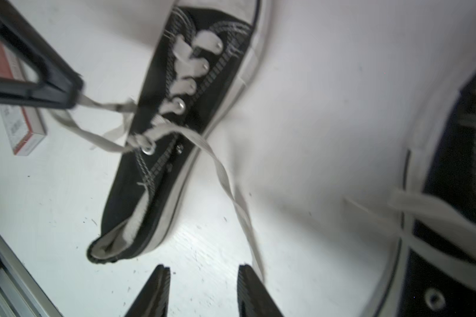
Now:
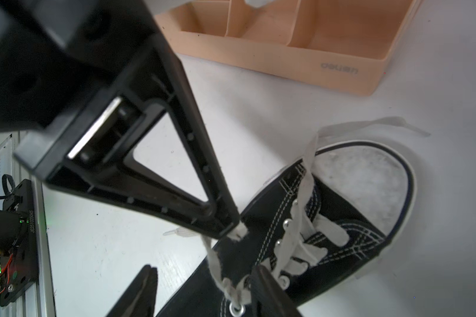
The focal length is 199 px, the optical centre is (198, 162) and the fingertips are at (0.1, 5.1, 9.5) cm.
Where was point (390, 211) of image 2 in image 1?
out of view
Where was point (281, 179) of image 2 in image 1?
[163, 30]
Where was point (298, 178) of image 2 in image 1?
[175, 18]
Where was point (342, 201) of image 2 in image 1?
[207, 11]
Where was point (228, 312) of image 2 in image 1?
[143, 154]
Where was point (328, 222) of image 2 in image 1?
[200, 35]
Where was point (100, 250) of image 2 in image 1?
[46, 203]
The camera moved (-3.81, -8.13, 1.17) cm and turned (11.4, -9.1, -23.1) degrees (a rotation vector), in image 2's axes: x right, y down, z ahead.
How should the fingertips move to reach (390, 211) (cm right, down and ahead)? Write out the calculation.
In image 1: out of view, so can't triangulate
Estimated depth ~ 12.9 cm
Right of the camera ~ 12.4 cm
Down from the camera ~ 2.9 cm
From the fingertips = (right, down, depth) - fingertips = (12.4, 2.9, 12.9) - (0.1, 5.1, 9.5) = (12.3, -2.2, 3.4) cm
Is that point where the fingertips would close? no
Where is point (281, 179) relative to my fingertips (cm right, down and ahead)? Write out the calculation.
In image 1: (163, 30)
Lens distortion: small, but non-square pixels can throw off triangulation
Estimated depth ~ 17.3 cm
Right of the camera = (x - centre x) * depth / focal length = (281 - 198) * 17.3 / 199 = 7.2 cm
Down from the camera = (y - centre y) * depth / focal length = (179 - 162) * 17.3 / 199 = 1.5 cm
From the fingertips = (right, down, depth) - fingertips = (7.2, 1.5, 17.3) - (0.1, 5.1, 9.5) = (7.1, -3.6, 7.8) cm
Is that point where the fingertips would close? no
